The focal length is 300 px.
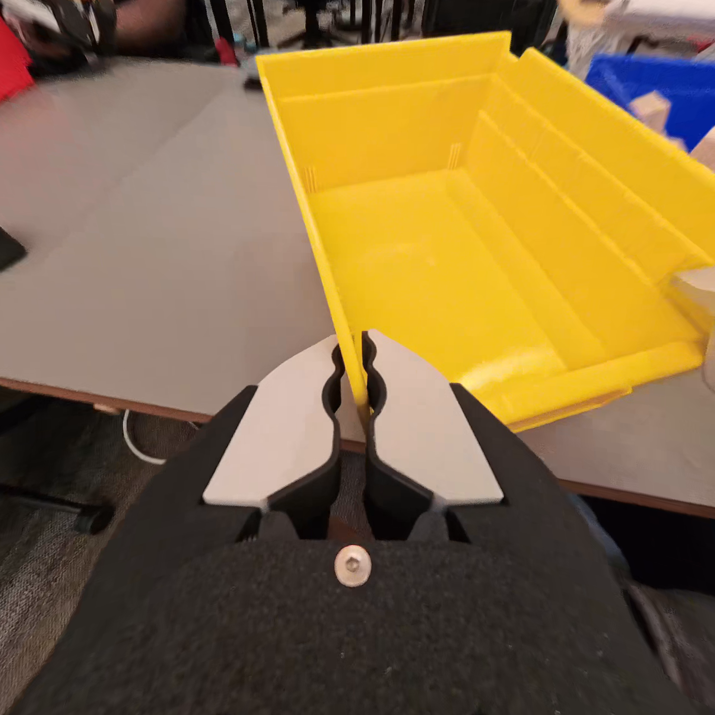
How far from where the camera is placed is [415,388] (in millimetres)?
93

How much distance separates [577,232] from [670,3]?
1.302 feet

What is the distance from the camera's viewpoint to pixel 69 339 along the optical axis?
0.262 metres

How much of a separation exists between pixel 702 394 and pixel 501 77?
0.311 meters

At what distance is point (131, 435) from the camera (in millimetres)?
902

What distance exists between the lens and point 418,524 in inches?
2.28

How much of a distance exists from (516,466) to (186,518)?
0.235ft

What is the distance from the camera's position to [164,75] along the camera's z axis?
24.18 inches

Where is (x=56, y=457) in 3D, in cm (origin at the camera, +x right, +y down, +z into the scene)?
(-87.6, 29.0, 87.2)

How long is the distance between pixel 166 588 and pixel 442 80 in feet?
1.177

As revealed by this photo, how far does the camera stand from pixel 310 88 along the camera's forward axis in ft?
0.780

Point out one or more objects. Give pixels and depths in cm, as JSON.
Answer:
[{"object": "grey worktop", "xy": [155, 251], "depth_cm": 31.9}, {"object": "yellow box", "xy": [445, 270], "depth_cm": 25.9}]

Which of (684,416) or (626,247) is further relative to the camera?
(684,416)

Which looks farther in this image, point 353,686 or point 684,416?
point 684,416

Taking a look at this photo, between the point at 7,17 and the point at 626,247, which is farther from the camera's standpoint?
the point at 7,17

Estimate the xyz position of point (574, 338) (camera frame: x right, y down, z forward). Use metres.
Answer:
(0.165, -0.014, 0.229)

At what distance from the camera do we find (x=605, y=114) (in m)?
0.193

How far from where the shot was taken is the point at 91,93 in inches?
22.44
